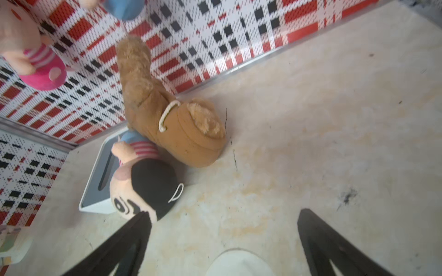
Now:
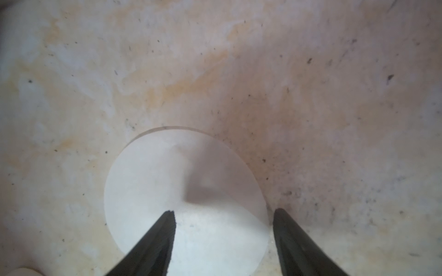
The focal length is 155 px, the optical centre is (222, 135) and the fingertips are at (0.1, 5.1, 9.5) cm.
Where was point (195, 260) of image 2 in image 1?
out of view
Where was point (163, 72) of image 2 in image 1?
[241, 221]
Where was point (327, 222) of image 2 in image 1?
out of view
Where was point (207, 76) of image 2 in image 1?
[260, 226]
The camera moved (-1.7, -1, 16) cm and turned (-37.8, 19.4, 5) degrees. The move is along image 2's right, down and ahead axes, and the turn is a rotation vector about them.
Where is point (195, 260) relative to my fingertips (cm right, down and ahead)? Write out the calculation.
Same point in image 1: out of view, so can't triangulate
Depth by eye: about 11.9 cm
Right of the camera: about -2.1 cm
Down from the camera: about 9.0 cm
Offset = (right, down, depth) - fingertips = (-2.1, 9.0, 11.9) - (0.1, 5.1, 9.5) = (-2.2, 3.9, 2.4) cm
Would closing now pinch that exact spot? no
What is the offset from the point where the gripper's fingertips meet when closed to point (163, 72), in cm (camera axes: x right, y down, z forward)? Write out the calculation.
Same point in image 1: (241, 221)
Lens distortion: small, but non-square pixels can throw off triangulation
Depth by eye: about 10.2 cm
Right of the camera: about -3.9 cm
Down from the camera: about -3.9 cm
Offset = (right, down, depth) - fingertips = (-3.9, -3.9, 10.2) - (0.1, 5.1, 9.5) = (-4.0, -9.0, 0.7) cm
Would closing now pinch that exact spot? no
